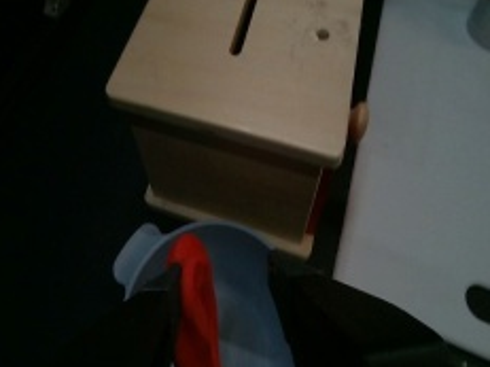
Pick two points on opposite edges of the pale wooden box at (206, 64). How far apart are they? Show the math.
Real span ≈ 15.4 cm
Edge pixels: (129, 39), (349, 111)
Span in pixels = √((349 - 129)² + (111 - 39)²) = 231 px
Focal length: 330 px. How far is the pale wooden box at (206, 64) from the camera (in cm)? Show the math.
Distance = focal length × real span / span in pixels = 330 × 15.4 / 231 = 22.0 cm
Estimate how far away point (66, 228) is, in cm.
30.8
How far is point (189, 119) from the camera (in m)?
0.208
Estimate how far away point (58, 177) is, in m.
0.330
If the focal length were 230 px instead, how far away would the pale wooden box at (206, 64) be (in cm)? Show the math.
Distance = focal length × real span / span in pixels = 230 × 15.4 / 231 = 15.3 cm
